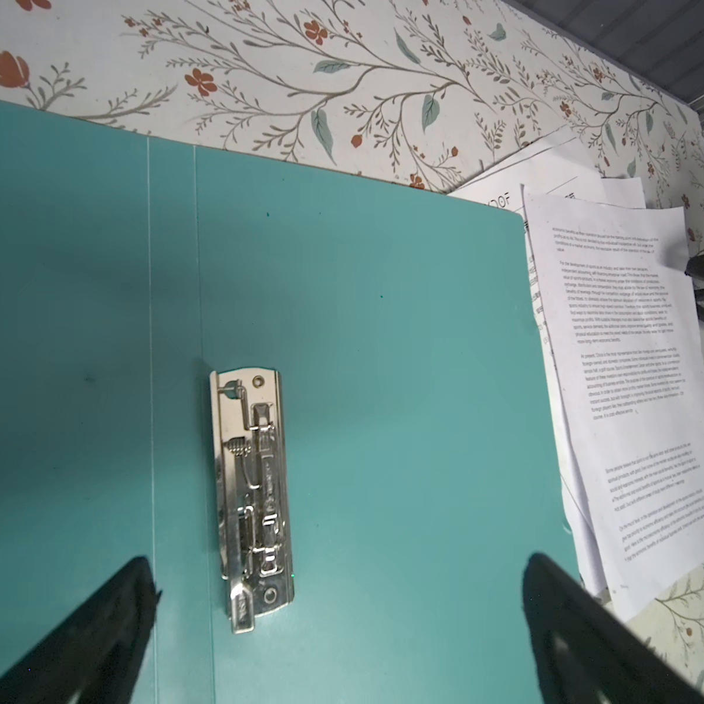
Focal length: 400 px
<question>After turning the picture upside down, would the metal clip end up nearer the bottom edge than the teal folder?</question>
<answer>No</answer>
<question>In a vertically flipped version of this photo, is the teal folder on the right or left?</question>
<answer>Left</answer>
<question>Tracing a straight line with your finger from the metal clip toward the teal folder, do you move right or left?</question>
<answer>Left</answer>
<question>If the picture loses rows of pixels from its bottom, does the metal clip outlast the teal folder?</question>
<answer>No</answer>
